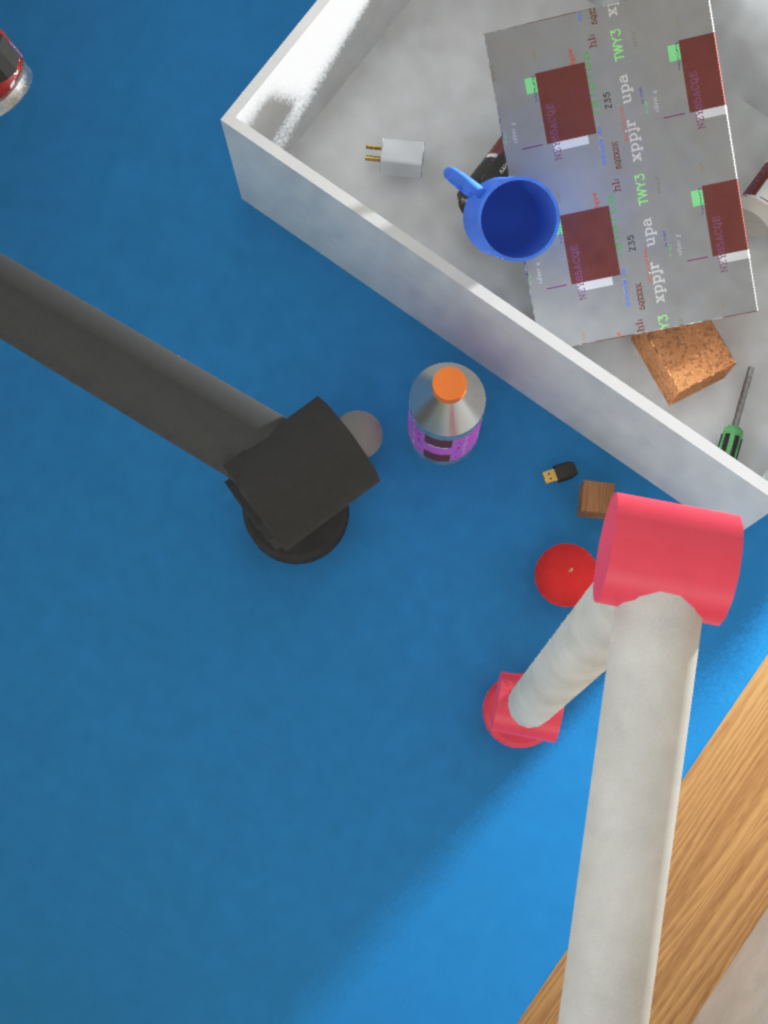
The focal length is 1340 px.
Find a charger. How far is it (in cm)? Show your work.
Pixel: (399, 157)
Edge pixels: (392, 175), (396, 140)
Span in pixels = sqrt((396 - 392)^2 + (175 - 140)^2) = 35 px
Actual span ≈ 3.5 cm
Distance = focal length * actual span / span in pixels = 1340 * 3.5 / 35 = 134.0 cm
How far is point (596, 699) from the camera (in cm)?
127.2
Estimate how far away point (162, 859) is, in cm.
124.8
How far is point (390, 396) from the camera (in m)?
1.330
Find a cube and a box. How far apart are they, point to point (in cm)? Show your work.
Cube: at (594, 499), depth ≈ 127.8 cm
Box: at (684, 358), depth ≈ 127.9 cm
Gap across the image ≈ 16.0 cm
Depth gap = 127.9 - 127.8 = 0.1 cm
Straight-line distance = sqrt(gap across the image^2 + depth gap^2) = sqrt(16.0^2 + 0.1^2) = 16.0 cm
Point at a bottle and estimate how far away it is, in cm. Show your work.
Pixel: (445, 413)
Edge pixels: (409, 405), (481, 421)
Span in pixels = sqrt((481 - 409)^2 + (421 - 405)^2) = 74 px
Actual span ≈ 6.7 cm
Distance = focal length * actual span / span in pixels = 1340 * 6.7 / 74 = 121.3 cm
